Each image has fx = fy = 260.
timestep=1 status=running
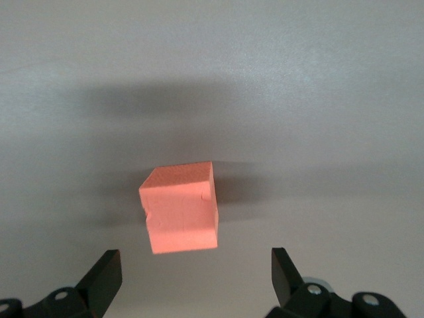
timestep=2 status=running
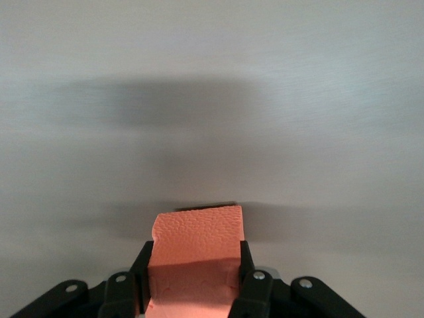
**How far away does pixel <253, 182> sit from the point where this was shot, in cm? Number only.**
18.7

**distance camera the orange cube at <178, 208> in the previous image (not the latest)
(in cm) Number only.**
21.6

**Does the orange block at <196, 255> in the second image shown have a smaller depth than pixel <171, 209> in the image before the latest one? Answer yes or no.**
Yes

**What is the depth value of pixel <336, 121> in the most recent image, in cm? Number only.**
17.0

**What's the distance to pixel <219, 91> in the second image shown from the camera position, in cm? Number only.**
17.4

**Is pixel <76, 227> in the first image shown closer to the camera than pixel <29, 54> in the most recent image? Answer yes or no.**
No

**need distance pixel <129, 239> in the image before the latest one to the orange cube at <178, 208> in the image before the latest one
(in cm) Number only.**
12.0

